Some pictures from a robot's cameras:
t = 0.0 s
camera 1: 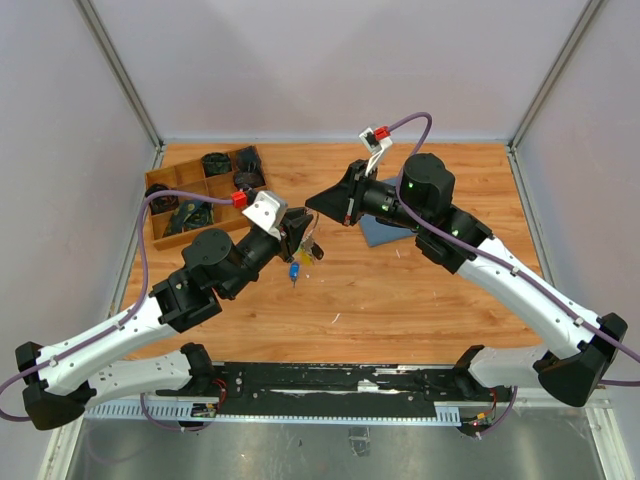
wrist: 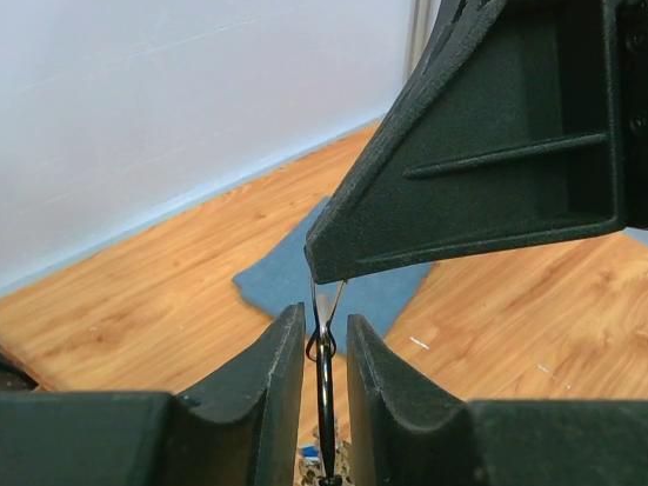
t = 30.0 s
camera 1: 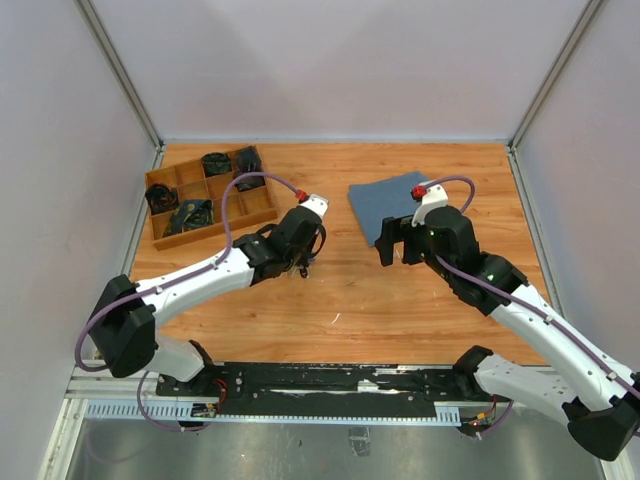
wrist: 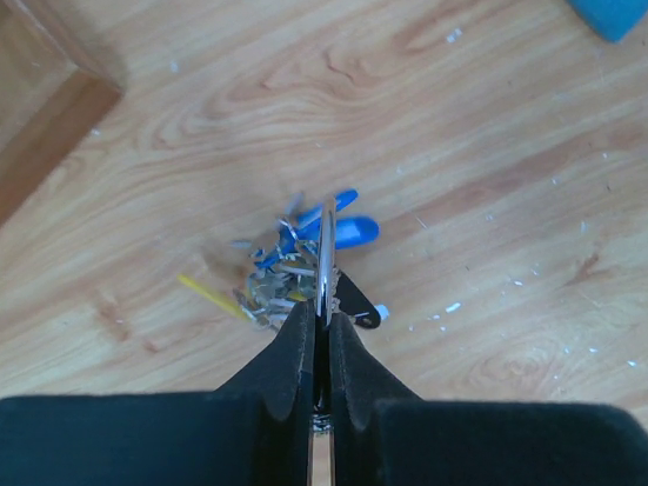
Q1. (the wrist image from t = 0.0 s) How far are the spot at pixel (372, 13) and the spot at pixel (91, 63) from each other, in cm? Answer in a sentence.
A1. A straight line from the spot at pixel (372, 13) to the spot at pixel (91, 63) would be 47.3 cm long.

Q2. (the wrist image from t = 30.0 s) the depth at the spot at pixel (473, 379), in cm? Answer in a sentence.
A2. From where the picture was taken, the spot at pixel (473, 379) is about 25.8 cm away.

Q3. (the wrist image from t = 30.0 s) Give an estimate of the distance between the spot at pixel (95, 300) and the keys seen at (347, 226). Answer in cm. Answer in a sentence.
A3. The estimated distance from the keys seen at (347, 226) to the spot at pixel (95, 300) is 17.0 cm.

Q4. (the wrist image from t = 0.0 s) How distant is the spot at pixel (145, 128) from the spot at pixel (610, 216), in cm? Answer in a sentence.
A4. distance from the spot at pixel (610, 216) to the spot at pixel (145, 128) is roughly 65.3 cm

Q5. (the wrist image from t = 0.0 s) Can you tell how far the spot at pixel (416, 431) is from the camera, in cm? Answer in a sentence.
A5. From where the picture was taken, the spot at pixel (416, 431) is about 4.2 cm away.

